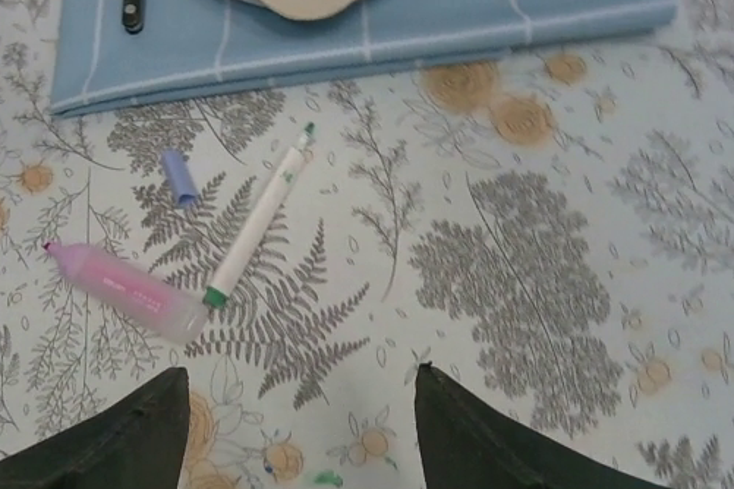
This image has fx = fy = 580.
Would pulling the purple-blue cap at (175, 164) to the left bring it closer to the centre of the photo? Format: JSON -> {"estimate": "no"}
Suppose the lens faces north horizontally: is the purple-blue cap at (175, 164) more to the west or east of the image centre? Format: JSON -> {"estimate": "west"}
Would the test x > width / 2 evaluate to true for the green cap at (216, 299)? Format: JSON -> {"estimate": "no"}
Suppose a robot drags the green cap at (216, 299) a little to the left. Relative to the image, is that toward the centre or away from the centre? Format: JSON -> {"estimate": "away from the centre"}
